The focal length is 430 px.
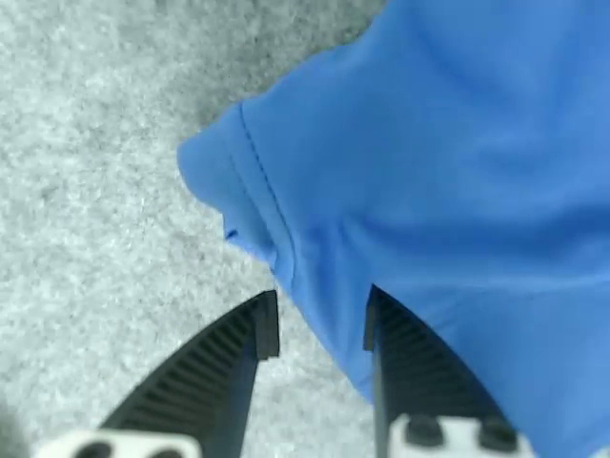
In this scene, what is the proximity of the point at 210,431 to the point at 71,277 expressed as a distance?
0.119m

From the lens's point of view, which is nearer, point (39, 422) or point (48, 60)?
point (48, 60)

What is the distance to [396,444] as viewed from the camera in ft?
0.238

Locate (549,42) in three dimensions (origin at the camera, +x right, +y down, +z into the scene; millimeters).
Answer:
(78, -59, 136)

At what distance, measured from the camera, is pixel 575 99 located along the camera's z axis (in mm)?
143

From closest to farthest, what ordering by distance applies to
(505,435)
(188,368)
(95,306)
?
(505,435), (188,368), (95,306)

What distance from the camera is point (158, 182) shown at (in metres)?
0.156

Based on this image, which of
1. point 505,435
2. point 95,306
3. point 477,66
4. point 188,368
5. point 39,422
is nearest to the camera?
point 505,435

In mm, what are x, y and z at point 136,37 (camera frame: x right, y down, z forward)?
(-54, -62, 139)

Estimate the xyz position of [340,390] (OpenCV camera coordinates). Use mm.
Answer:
(16, 71, 192)

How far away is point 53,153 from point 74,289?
5.5 cm

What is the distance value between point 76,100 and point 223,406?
0.381ft

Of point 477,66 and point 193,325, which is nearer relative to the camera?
point 477,66

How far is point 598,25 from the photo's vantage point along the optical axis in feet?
0.441

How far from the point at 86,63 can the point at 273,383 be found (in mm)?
144

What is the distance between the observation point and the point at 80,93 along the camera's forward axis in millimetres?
145

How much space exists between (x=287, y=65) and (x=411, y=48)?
4.0cm

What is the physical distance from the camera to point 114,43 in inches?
5.48

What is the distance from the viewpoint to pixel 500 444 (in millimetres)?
73

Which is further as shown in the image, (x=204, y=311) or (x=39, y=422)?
(x=39, y=422)

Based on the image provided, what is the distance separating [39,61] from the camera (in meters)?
0.141

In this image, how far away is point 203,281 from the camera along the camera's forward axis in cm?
17.1
